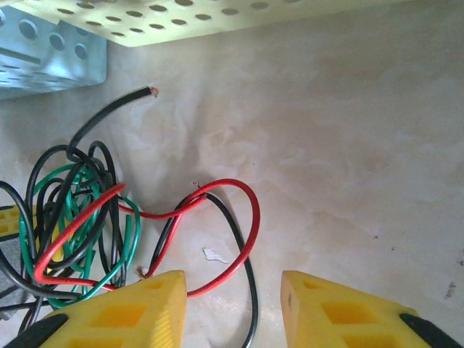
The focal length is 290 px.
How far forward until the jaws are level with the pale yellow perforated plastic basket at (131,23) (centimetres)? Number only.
10
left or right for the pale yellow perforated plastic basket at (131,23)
left
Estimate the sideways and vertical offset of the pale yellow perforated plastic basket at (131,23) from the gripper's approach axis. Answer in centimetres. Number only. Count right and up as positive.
[-5, 8]
